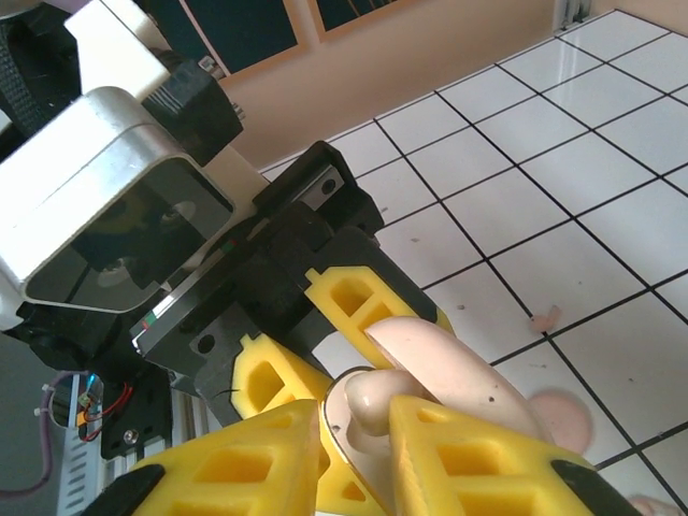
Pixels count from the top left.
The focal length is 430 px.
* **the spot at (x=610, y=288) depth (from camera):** 37.7 cm
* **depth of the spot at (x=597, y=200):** 43.7 cm
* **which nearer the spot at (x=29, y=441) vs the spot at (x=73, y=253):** the spot at (x=73, y=253)
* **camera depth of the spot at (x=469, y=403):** 9.2 cm
